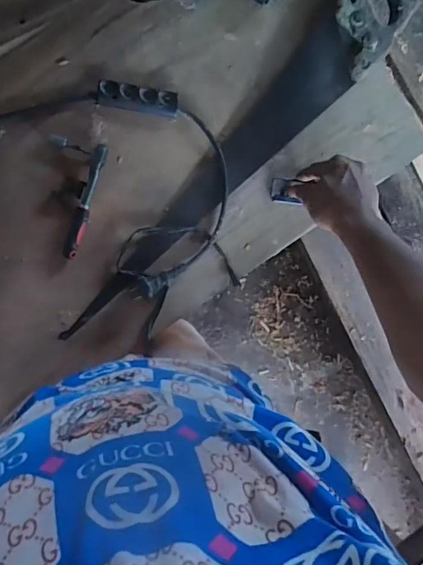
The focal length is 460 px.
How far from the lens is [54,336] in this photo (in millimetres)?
585

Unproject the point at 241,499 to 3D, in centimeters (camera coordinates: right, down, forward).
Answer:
(1.8, 13.0, 28.6)

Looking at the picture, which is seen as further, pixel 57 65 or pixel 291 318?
pixel 291 318

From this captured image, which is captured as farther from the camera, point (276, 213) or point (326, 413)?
point (326, 413)

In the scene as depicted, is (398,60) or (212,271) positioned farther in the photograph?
(398,60)

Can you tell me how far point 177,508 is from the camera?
26.4cm

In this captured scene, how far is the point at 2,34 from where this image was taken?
0.566 m

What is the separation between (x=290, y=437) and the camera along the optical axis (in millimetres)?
424

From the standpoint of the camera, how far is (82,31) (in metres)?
0.583

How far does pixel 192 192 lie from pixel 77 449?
15.85 inches

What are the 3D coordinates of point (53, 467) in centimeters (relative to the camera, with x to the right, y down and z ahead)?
(-10.2, 11.8, 30.0)

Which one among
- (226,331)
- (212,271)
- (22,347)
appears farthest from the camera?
(226,331)

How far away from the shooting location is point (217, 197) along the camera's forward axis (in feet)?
2.074

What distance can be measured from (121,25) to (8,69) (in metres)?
0.159

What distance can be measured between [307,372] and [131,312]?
1.007 metres

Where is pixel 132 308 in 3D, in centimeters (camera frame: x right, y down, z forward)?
(-10.3, 3.4, 60.4)

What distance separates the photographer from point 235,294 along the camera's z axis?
4.682ft

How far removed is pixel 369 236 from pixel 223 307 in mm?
934

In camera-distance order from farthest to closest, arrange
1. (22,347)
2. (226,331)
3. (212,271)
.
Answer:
(226,331)
(212,271)
(22,347)

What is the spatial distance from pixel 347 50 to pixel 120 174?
1.225ft

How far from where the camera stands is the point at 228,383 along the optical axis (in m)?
0.492

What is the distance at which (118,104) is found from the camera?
594mm

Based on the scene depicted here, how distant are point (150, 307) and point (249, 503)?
0.350 meters
